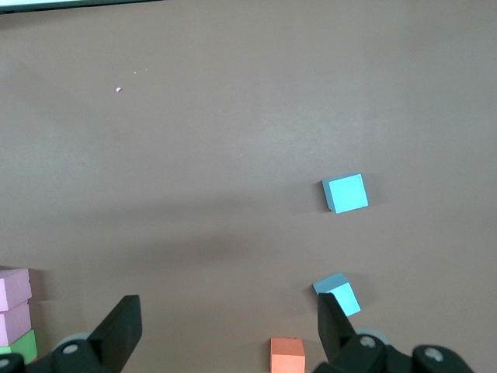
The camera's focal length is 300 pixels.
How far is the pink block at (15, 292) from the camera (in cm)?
58.3
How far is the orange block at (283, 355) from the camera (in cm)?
54.5
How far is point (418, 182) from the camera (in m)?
0.581
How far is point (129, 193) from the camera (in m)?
0.598
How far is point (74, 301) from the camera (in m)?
0.616
